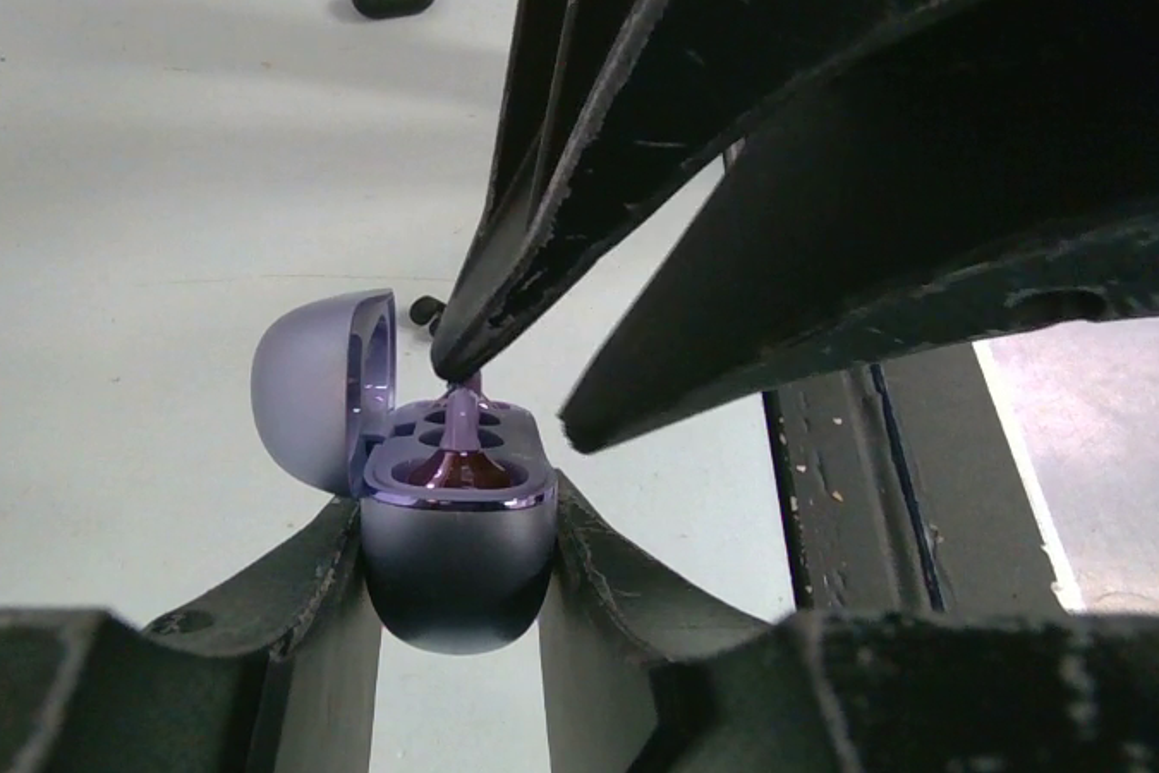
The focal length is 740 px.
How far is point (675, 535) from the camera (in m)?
0.352
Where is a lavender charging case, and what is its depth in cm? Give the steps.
Location: (455, 541)
Opposite edges: (312, 303), (528, 625)
Size in the image = sqrt((528 - 312)**2 + (625 - 303)**2) = 388 px
Real size ~ 5.4 cm
Distance = focal length * real size / size in the image = 740 * 5.4 / 388 = 10.3 cm
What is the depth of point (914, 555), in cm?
34.7
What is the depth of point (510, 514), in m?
0.096
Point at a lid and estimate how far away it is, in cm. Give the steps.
Location: (325, 365)
Opposite edges: (323, 299), (323, 488)
Size in the image = 488 - 299 = 189 px
Real size ~ 2.6 cm
Distance = focal length * real size / size in the image = 740 * 2.6 / 189 = 10.2 cm
